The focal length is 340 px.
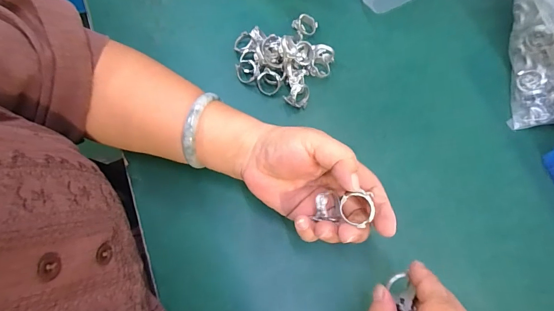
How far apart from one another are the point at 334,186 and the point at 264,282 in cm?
11.0

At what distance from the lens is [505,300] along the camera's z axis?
29.7 cm

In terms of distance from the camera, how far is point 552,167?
333 millimetres

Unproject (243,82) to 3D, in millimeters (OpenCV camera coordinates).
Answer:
(-37, -81, 370)

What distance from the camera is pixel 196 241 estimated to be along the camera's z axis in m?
0.31

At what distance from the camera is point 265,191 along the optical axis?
0.28m

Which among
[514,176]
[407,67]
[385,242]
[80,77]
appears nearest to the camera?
[80,77]

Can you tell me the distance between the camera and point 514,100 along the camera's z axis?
1.236 ft

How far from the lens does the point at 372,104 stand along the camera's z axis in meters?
0.37

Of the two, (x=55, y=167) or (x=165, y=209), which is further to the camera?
(x=165, y=209)

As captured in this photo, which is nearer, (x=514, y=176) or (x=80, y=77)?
(x=80, y=77)

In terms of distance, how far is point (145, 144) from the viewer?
0.30 meters

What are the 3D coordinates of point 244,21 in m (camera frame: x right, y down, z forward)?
(-0.039, -0.161, 0.401)

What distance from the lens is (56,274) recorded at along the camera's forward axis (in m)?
0.20

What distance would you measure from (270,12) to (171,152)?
222mm

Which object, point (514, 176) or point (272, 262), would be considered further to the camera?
point (514, 176)

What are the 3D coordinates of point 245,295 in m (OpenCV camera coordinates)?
(-0.028, 0.124, 0.297)

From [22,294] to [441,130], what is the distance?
0.38 m

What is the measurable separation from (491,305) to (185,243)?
0.912 feet

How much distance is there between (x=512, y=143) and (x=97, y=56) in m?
0.42

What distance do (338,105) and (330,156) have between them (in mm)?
138

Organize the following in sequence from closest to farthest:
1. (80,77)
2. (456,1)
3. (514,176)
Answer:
1. (80,77)
2. (514,176)
3. (456,1)

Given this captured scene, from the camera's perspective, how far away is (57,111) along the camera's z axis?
0.892 feet
